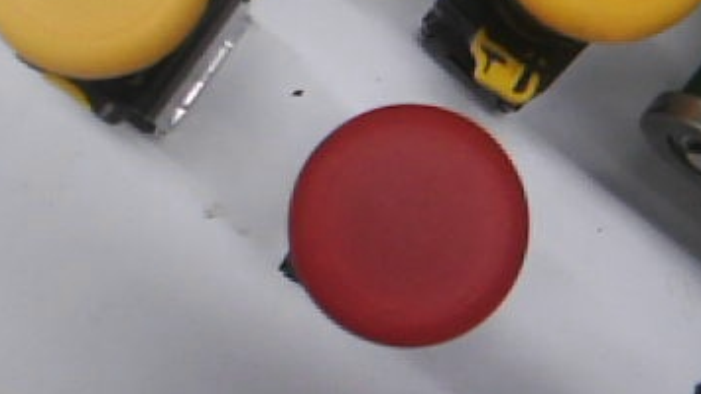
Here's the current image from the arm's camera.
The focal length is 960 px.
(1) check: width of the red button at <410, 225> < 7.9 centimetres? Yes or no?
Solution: Yes
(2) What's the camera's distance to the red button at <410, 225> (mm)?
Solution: 150
